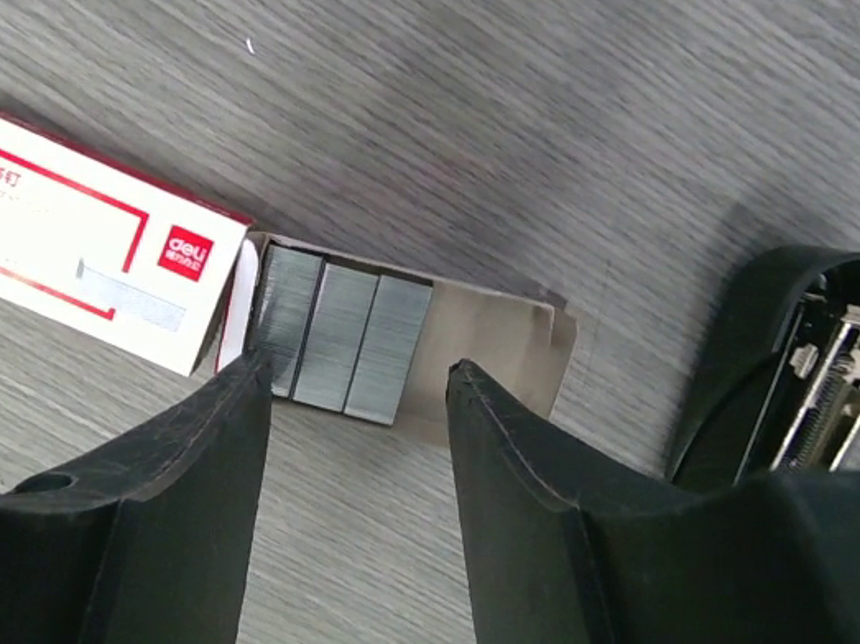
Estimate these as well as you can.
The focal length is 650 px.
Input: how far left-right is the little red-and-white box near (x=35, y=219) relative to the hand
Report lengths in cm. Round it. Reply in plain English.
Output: The TCP must translate sideways to align with the little red-and-white box near (x=35, y=219), by 7 centimeters to the left.
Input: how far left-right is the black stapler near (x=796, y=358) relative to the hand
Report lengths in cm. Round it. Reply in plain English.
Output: The TCP must translate sideways to align with the black stapler near (x=796, y=358), by 9 centimeters to the right.
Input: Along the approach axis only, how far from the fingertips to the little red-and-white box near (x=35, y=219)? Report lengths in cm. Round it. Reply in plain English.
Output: The forward offset of the little red-and-white box near (x=35, y=219) from the gripper's fingertips along the gripper's pointing direction is 2 centimeters.
